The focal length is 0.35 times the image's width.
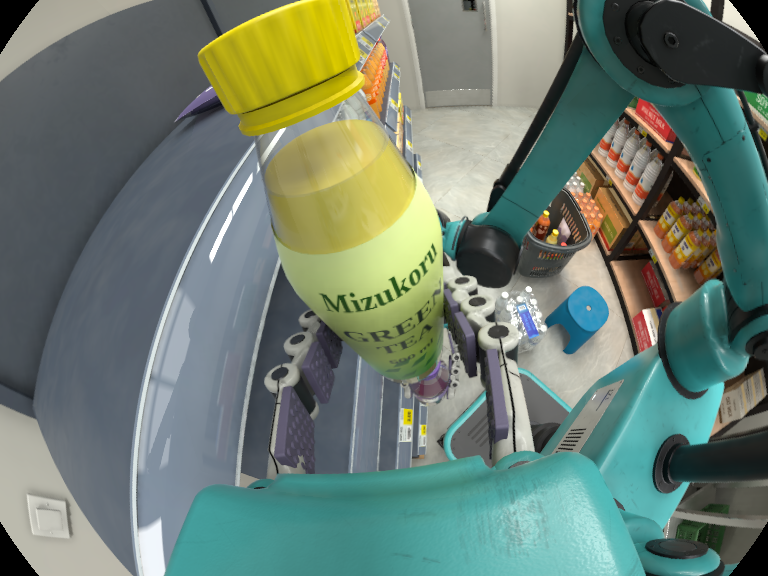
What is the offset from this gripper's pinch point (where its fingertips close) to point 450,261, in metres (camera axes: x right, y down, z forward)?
(0.385, -0.167, 1.394)

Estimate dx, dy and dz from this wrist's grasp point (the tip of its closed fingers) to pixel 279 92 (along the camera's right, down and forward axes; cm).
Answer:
(-2.2, -4.7, -11.2)

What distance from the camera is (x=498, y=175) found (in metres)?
1.840

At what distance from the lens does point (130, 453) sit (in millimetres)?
73

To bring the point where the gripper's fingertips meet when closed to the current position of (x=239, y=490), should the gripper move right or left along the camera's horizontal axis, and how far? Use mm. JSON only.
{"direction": "left", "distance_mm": 33}

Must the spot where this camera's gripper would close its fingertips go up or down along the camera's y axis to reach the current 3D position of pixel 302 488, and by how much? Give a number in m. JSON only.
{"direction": "down", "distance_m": 0.027}

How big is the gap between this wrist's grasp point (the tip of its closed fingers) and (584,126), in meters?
0.229

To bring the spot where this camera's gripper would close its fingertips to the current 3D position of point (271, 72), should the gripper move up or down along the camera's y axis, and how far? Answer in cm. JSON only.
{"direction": "up", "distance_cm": 4.9}

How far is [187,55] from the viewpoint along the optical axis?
380 millimetres

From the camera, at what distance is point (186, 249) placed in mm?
132

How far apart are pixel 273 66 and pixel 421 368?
16.3cm

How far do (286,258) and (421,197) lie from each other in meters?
0.043

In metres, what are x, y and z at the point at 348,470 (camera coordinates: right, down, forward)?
(-0.053, 0.270, 0.336)

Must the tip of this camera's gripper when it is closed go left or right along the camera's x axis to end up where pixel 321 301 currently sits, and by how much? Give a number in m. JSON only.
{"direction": "left", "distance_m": 0.022}

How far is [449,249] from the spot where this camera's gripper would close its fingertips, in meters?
0.235

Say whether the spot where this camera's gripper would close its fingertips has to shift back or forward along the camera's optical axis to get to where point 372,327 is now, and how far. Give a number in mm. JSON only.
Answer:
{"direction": "back", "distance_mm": 58}

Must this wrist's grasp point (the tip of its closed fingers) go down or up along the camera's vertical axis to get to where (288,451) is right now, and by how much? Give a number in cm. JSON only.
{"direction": "down", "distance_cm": 3.4}

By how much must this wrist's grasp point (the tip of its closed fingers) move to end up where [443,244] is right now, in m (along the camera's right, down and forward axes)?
(0.078, -0.072, 0.213)

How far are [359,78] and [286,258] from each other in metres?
0.052

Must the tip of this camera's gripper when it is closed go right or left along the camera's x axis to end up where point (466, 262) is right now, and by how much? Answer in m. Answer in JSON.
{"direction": "right", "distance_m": 0.106}
